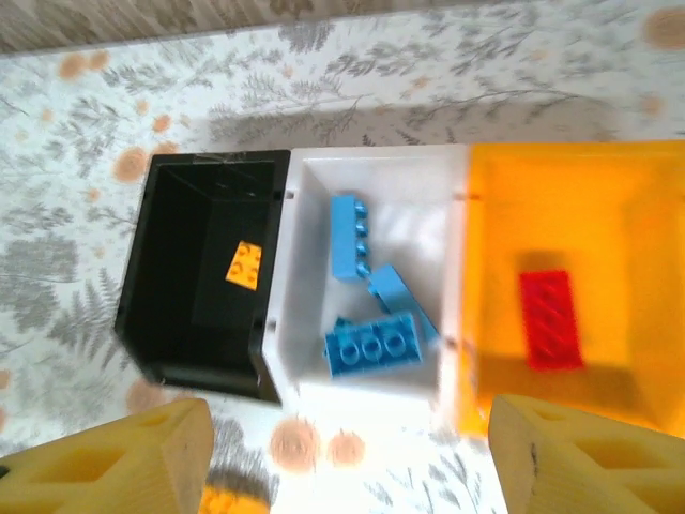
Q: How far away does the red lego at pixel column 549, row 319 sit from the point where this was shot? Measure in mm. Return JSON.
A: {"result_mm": 276}
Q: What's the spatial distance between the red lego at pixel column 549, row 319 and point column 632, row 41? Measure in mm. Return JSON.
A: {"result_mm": 237}
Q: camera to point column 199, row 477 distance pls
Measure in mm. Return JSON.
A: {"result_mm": 86}
